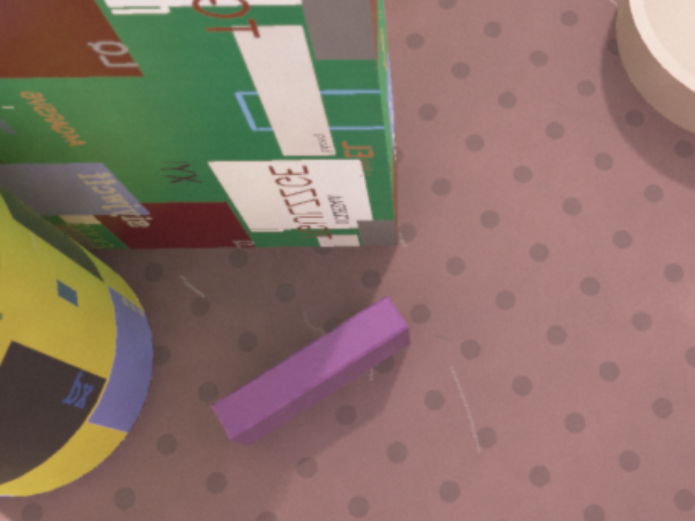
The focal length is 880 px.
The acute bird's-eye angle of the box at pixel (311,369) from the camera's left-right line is 31 deg.
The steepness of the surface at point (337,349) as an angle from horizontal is 0 deg.
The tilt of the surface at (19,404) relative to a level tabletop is 90 deg.
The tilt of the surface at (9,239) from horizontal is 90 deg.
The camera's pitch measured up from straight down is 17 deg.
